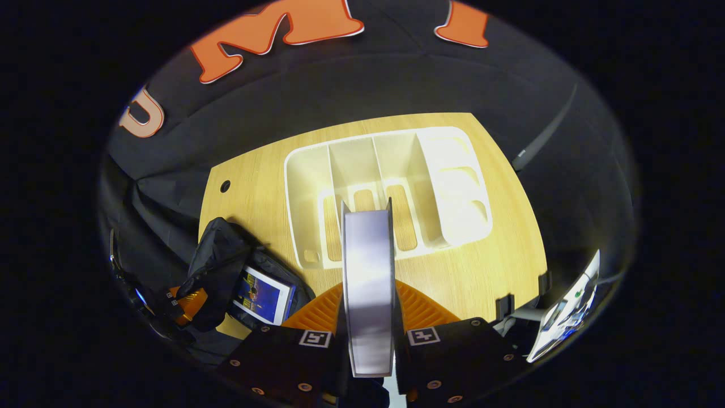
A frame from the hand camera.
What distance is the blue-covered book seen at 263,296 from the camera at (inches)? 13.7 in from the camera.
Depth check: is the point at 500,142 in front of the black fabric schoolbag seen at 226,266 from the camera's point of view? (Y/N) N
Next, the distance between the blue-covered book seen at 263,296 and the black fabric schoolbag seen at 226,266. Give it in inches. Roughly 4.8 in.
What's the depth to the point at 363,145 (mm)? The camera is 307 mm from the point at 363,145.
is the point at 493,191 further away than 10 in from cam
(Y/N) Y
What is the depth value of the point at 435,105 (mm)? I'd estimate 465 mm.
